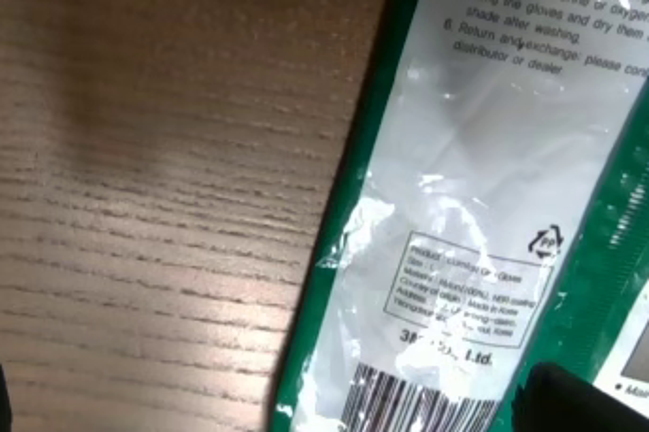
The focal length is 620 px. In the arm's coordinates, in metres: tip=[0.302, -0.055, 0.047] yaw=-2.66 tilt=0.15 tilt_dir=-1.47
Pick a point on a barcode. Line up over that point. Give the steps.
Barcode: at (412, 431)
Where the gripper would land: (242, 249)
Error right in the picture ≈ 0.042 m
Error up in the picture ≈ -0.045 m
Picture right, in the arm's axes = (cos(yaw), sin(yaw)) = (cos(-2.66), sin(-2.66)) = (-0.886, -0.463)
Picture up, in the arm's axes = (-sin(yaw), cos(yaw)) = (0.463, -0.886)
Move = error right * picture right + error up * picture up = 0.042 * (-0.886, -0.463) + (-0.045) * (0.463, -0.886) = (-0.058, 0.020) m
New position = tip + move = (0.302, -0.055) + (-0.058, 0.020) = (0.244, -0.035) m
Length of the move = sqrt((-0.058)^2 + 0.020^2) = 0.061 m
Lined up before the move (within 0.02 m)? 0.061 >= 0.02, so no
